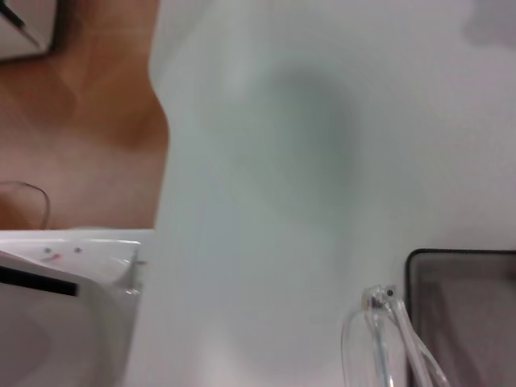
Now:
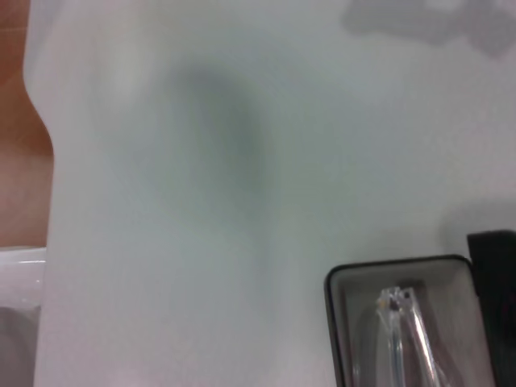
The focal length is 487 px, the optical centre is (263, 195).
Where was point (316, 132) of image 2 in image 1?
[404, 131]
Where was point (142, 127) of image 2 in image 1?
[246, 118]
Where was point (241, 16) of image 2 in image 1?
[342, 23]
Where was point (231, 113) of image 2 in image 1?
[326, 109]
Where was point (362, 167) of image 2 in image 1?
[447, 166]
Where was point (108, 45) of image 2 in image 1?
[222, 45]
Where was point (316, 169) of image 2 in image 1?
[402, 165]
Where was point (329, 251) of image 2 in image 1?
[409, 240]
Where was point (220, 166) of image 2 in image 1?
[313, 156]
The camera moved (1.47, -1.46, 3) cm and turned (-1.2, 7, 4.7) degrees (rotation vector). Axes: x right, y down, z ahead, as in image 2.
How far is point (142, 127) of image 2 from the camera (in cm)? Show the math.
Match in image 1: (246, 118)
Lens distortion: small
With the camera's turn undone = (246, 118) rotated by (1.2, -7, -4.7) degrees = (179, 111)
Shift in x = 179 - 142 = 37 px
Pixels from centre = 179 - 263 = -84 px
Depth = (focal length * move right - pixels from centre * move ahead) / shift = (487 * 1.47 - (-84) * 3) / 37 = (715.89 - (-252)) / 37 = 967.89 / 37 = 26.2 cm
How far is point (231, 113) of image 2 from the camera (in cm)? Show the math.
Match in image 1: (326, 109)
Lens distortion: small
With the camera's turn undone = (326, 109) rotated by (1.2, -7, -4.7) degrees = (259, 97)
Shift in x = 259 - 231 = 28 px
Pixels from centre = 259 - 263 = -4 px
Depth = (focal length * move right - pixels from centre * move ahead) / shift = (487 * 1.47 - (-4) * 3) / 28 = (715.89 - (-12)) / 28 = 727.89 / 28 = 26.0 cm
